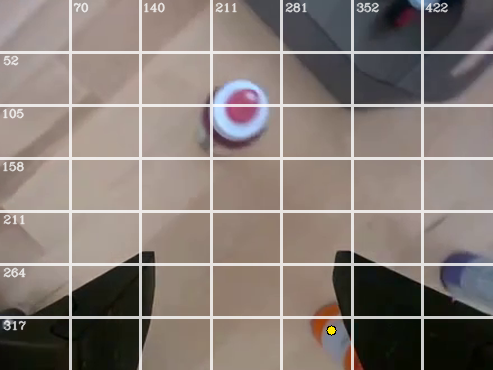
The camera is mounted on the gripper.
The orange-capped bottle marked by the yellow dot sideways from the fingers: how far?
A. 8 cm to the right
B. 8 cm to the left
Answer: A
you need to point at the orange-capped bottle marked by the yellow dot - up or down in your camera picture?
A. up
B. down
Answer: B
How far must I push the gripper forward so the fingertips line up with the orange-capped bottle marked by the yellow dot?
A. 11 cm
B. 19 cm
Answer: A
